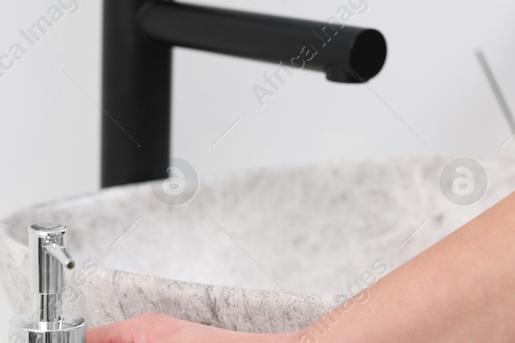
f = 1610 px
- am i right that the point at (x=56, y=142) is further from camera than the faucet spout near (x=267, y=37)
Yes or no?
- Yes.
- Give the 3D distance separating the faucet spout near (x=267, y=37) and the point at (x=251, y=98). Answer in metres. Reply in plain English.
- A straight line from the faucet spout near (x=267, y=37) to the point at (x=251, y=98) would be 0.311 metres long.
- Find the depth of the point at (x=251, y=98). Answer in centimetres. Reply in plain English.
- The range from the camera to the point at (x=251, y=98) is 117.3 centimetres.
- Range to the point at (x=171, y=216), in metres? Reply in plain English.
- Looking through the camera, the point at (x=171, y=216) is about 0.983 metres away.
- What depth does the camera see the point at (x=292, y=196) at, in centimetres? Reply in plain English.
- Along the camera's viewing axis, the point at (x=292, y=196) is 101.9 centimetres out.
